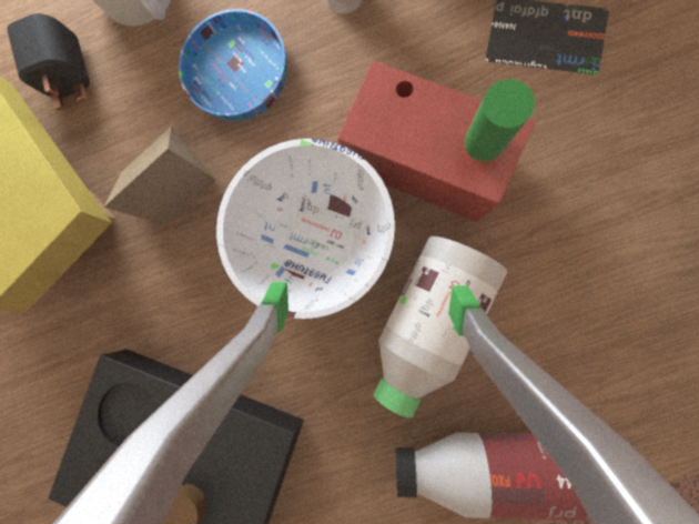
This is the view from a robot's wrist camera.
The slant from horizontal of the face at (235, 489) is 0 deg.
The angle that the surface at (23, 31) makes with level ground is 0 deg.
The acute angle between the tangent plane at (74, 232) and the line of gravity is 12 deg.
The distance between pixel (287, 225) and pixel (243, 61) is 14.9 cm.
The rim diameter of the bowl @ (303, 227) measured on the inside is 10.9 cm.
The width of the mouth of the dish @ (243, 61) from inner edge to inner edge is 8.7 cm.
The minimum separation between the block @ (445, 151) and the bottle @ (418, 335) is 3.1 cm.
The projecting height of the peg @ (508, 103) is 4.7 cm.
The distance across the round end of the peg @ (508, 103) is 2.5 cm.
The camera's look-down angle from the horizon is 82 deg.
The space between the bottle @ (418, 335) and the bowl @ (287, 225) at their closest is 2.2 cm.
